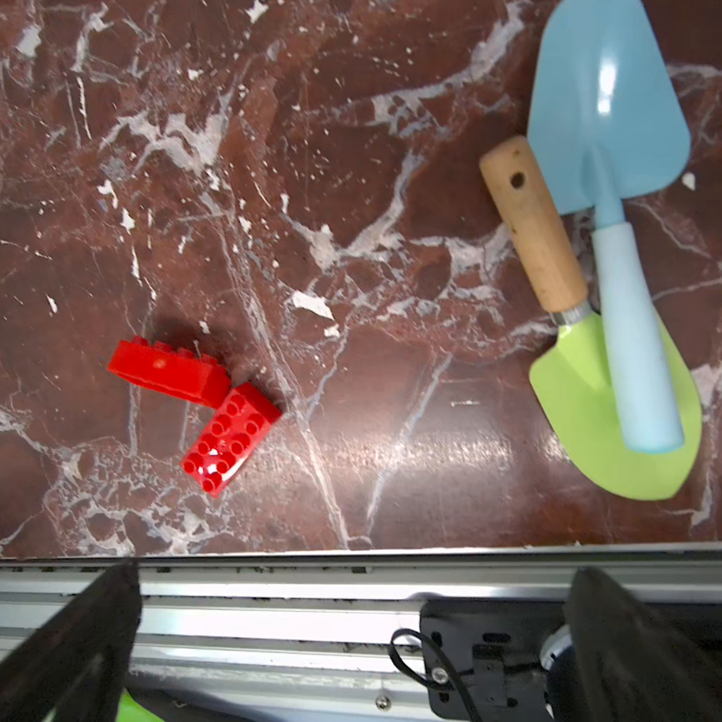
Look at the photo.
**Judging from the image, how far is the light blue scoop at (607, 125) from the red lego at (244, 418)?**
24.0 centimeters

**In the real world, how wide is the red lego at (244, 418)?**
3.1 centimeters

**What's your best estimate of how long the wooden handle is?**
8.0 centimeters

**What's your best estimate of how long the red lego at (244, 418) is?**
6.7 centimeters

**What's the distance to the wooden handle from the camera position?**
19.6 centimeters

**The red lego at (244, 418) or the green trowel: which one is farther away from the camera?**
the red lego

